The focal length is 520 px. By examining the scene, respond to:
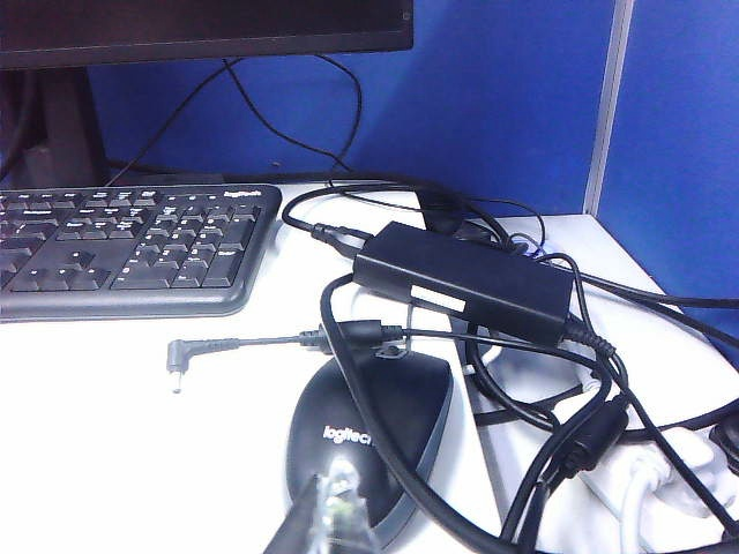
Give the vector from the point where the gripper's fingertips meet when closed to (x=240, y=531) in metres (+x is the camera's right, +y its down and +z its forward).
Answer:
(-0.041, 0.058, 0.101)

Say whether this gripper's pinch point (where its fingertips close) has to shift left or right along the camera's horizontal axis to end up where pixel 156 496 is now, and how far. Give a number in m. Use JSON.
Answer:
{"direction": "left", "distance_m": 0.079}

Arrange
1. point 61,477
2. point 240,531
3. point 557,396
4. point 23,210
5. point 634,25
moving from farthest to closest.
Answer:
point 634,25 → point 23,210 → point 557,396 → point 61,477 → point 240,531

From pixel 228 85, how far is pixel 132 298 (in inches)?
10.23

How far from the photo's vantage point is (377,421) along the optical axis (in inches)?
7.34

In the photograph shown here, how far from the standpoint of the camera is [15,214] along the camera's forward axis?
1.299 feet

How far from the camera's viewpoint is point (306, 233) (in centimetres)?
42.1

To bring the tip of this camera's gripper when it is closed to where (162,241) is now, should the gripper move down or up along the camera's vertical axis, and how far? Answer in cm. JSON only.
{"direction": "up", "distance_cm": 6.0}

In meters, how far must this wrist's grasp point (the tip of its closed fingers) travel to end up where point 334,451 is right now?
0.095

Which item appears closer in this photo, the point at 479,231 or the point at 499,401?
the point at 499,401

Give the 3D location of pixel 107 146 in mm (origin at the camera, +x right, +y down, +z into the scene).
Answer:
(-264, -127, 520)

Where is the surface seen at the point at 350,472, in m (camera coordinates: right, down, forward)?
(-0.009, 0.068, 0.181)

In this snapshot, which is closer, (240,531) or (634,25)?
(240,531)

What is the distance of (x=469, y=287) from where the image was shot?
0.308 metres

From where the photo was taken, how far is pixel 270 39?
356mm

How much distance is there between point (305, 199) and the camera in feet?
1.561

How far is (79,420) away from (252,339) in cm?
8.9

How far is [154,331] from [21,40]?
9.02 inches

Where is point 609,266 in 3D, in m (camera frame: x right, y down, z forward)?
(0.207, -0.008, 0.467)

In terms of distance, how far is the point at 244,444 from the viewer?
23.3 cm

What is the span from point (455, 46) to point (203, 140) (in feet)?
0.842

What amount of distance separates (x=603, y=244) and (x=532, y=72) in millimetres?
175

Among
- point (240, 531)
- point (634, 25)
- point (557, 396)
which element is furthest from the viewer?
point (634, 25)

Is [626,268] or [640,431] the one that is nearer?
[640,431]

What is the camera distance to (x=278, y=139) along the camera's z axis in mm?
520

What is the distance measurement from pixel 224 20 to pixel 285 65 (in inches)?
5.37

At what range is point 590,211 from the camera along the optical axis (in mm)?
554
